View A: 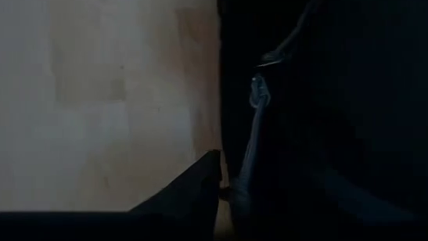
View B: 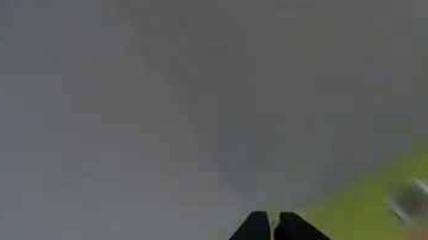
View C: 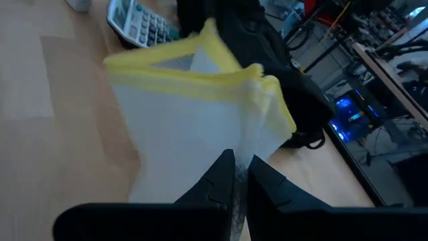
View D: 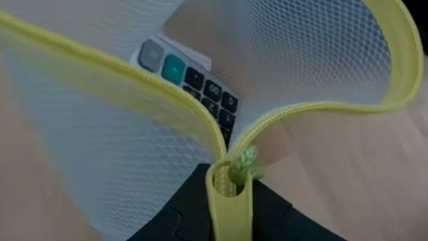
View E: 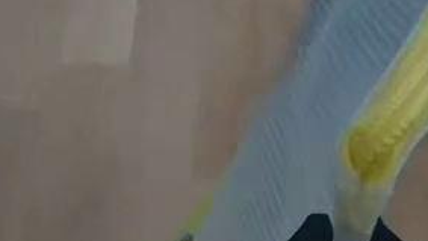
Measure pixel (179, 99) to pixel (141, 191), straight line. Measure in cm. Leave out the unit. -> 6.6
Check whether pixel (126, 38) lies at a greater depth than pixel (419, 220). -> Yes
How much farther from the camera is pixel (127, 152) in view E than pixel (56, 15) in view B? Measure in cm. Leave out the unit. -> 19.1
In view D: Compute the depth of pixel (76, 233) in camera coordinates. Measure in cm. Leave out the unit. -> 25.4
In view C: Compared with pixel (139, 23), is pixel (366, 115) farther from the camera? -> Yes
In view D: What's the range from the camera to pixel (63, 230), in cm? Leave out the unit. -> 25.3
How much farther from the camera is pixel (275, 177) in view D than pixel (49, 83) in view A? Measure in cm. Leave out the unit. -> 12.8
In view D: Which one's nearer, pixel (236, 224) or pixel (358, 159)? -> pixel (236, 224)
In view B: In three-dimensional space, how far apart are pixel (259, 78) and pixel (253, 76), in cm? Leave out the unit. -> 0.2
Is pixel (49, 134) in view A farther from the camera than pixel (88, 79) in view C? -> No
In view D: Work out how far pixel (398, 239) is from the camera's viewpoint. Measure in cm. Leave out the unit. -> 30.5
